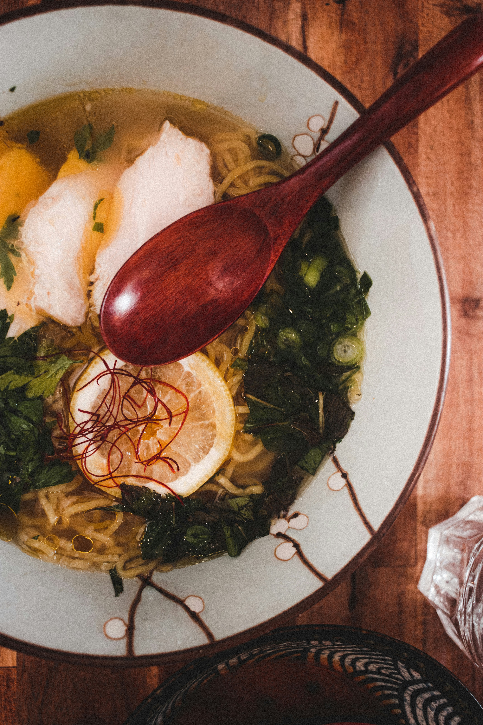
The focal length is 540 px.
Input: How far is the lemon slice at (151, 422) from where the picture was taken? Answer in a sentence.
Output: It's about 19.6 cm away.
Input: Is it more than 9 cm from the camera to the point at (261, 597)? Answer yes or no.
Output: yes
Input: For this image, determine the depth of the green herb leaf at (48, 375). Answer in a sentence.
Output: The depth is 19.3 cm.
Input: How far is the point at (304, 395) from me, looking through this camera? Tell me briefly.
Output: 19.6 cm, roughly.
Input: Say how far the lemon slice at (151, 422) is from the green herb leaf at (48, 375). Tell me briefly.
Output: roughly 4.1 cm
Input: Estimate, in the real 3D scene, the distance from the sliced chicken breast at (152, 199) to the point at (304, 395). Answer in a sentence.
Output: My estimate is 9.0 cm.
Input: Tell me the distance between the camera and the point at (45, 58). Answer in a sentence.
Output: The depth is 17.9 cm.
